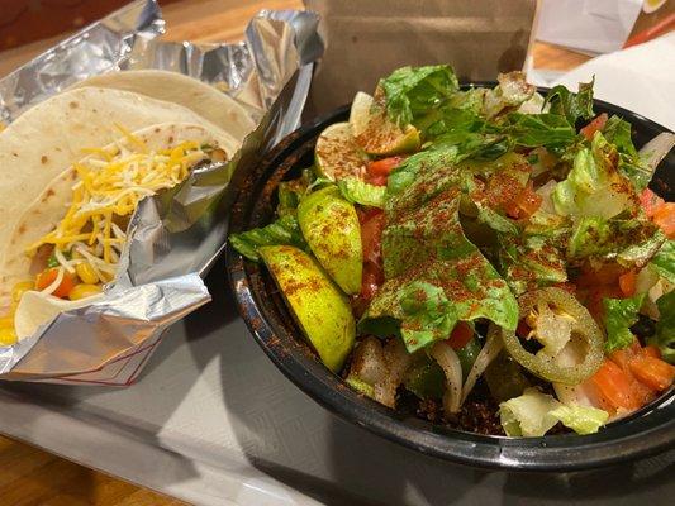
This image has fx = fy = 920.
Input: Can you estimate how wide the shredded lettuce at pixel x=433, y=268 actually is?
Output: The estimated width of the shredded lettuce at pixel x=433, y=268 is 40 mm.
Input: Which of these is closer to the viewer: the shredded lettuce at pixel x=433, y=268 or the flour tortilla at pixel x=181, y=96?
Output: Between the shredded lettuce at pixel x=433, y=268 and the flour tortilla at pixel x=181, y=96, the one that comes first in depth is the shredded lettuce.
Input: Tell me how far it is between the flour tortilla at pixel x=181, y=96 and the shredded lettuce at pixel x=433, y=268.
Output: The 3D distance between the flour tortilla at pixel x=181, y=96 and the shredded lettuce at pixel x=433, y=268 comes to 255 mm.
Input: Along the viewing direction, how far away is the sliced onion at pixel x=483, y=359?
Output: The distance from the camera to the sliced onion at pixel x=483, y=359 comes out to 352 mm.
